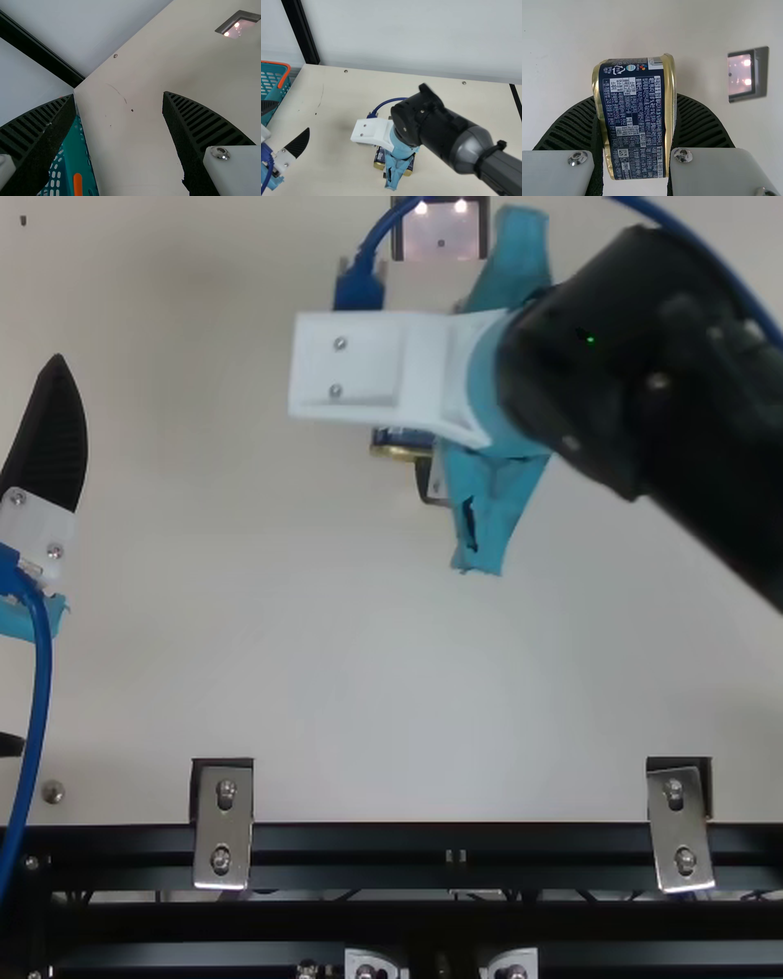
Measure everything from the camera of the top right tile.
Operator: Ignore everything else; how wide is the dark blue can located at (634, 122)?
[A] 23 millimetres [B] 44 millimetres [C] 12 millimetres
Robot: B
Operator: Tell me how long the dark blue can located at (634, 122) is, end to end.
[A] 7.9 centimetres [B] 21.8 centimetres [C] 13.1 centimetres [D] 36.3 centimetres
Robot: A
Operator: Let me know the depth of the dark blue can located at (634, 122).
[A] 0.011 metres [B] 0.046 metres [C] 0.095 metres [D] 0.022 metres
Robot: C
